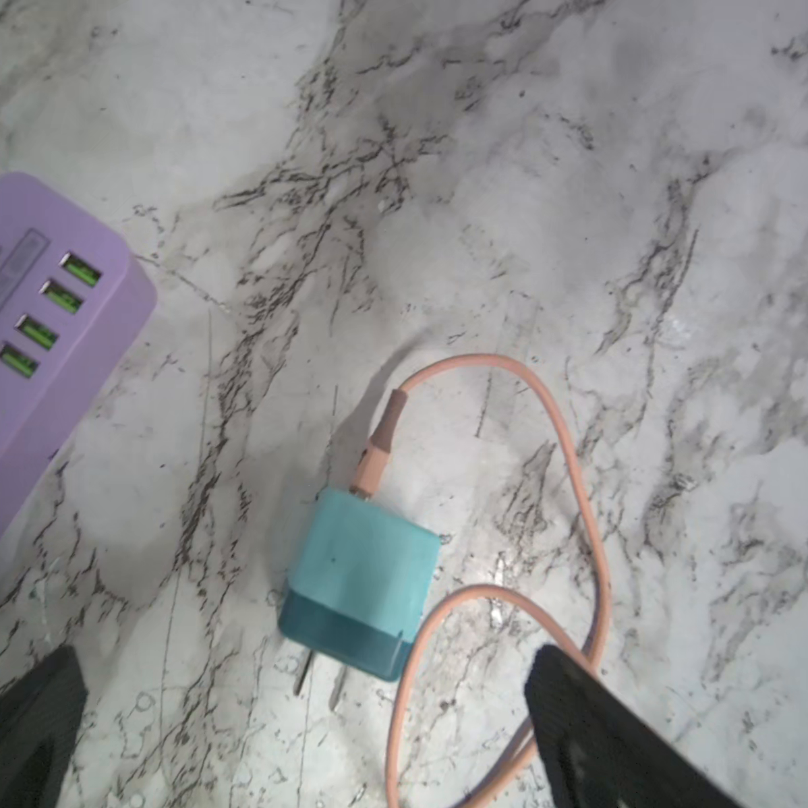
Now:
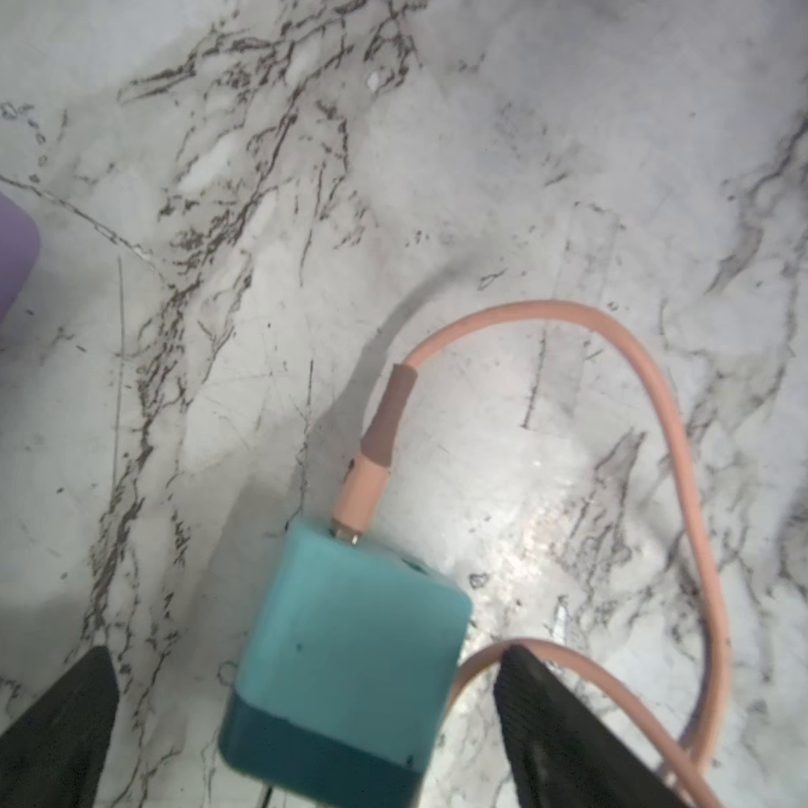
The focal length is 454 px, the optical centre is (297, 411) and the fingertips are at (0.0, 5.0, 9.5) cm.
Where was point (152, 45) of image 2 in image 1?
[237, 174]
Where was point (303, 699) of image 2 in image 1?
[335, 592]
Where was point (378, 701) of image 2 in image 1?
[382, 596]
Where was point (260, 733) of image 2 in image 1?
[306, 614]
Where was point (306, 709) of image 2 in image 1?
[337, 599]
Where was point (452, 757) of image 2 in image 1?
[426, 661]
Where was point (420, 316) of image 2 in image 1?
[409, 360]
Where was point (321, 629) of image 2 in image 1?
[347, 550]
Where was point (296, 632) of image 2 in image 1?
[331, 550]
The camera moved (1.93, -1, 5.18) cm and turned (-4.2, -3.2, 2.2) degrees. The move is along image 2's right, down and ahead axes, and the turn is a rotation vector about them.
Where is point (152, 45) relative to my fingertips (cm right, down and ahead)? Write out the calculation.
Match in image 1: (237, 174)
Lens distortion: small
Corrected for the turn = (237, 174) rotated by (4.2, 3.2, -2.2) degrees = (251, 134)
Parallax in x = 251 − 152 = 99 px
Pixels from centre = 251 − 297 = -46 px
Depth = (focal length × move right − pixels from centre × move ahead) ÷ parallax = (454 × 1.93 − (-46) × 5.18) ÷ 99 = (876.22 − (-238.28)) ÷ 99 = 1114.5 ÷ 99 = 11.3 cm
Right of the camera ≈ -3.6 cm
Down from the camera ≈ -8.6 cm
From the fingertips = (right, down, depth) − fingertips = (-3.6, -8.6, 11.3) − (0.0, 5.0, 9.5) = (-3.6, -13.6, 1.8) cm
Would the fingertips close on that exact spot? no
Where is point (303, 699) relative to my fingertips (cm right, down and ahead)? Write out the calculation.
Match in image 1: (335, 592)
Lens distortion: small
Corrected for the turn = (335, 592) rotated by (4.2, 3.2, -2.2) degrees = (366, 553)
Parallax in y = 553 − 699 = -146 px
Pixels from centre = 553 − 411 = 142 px
Depth = (focal length × move down − pixels from centre × move ahead) ÷ parallax = (454 × (-1) − 142 × 5.18) ÷ (-146) = (-454 − 735.56) ÷ (-146) = -1189.56 ÷ (-146) = 8.1 cm
Right of the camera ≈ 0.1 cm
Down from the camera ≈ 4.8 cm
From the fingertips = (right, down, depth) − fingertips = (0.1, 4.8, 8.1) − (0.0, 5.0, 9.5) = (0.1, -0.2, -1.4) cm
Would the fingertips close on that exact spot? yes
